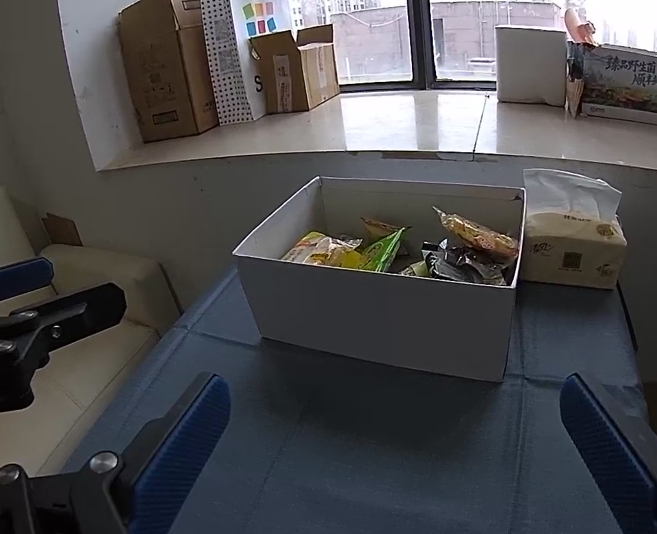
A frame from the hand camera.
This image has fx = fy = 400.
Prompt: In three-dimensional space, how far apart are the spot at (93, 408) and the spot at (586, 162)?
Response: That's roughly 1.093 metres.

Prompt: Tell me the distance from the camera to the spot at (65, 368).
Response: 0.880 metres from the camera.

Prompt: What's the depth of the spot at (173, 33) in this frame?
Response: I'd say 0.802 metres.

